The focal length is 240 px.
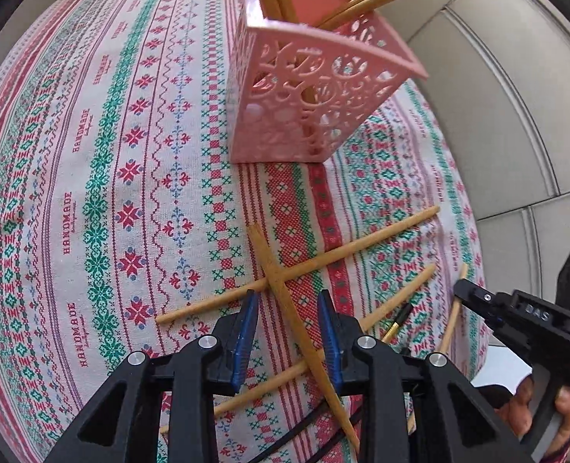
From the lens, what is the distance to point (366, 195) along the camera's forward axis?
174 millimetres

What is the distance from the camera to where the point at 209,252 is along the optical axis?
13.3 cm

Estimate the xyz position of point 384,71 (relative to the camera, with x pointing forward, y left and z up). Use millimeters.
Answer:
(77, -41, 67)

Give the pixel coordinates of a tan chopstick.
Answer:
(286, 296)

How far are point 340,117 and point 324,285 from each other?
0.102 metres

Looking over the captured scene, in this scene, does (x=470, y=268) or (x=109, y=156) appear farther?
(x=470, y=268)

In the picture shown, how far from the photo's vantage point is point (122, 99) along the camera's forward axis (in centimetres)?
13.1

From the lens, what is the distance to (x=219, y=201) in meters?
0.141

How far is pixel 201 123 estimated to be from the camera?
148 mm

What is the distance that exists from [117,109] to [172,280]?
0.134 metres

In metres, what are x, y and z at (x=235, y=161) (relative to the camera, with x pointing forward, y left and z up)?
(0.145, 0.031, 0.045)

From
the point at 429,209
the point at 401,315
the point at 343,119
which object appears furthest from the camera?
the point at 429,209

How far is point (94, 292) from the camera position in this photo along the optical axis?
105mm

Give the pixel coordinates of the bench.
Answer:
[96,187]

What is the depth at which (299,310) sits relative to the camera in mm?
141

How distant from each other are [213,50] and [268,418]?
293 millimetres

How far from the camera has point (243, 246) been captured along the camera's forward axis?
0.459ft

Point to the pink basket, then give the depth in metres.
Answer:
(310, 90), 0.093 metres

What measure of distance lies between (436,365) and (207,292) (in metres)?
0.118
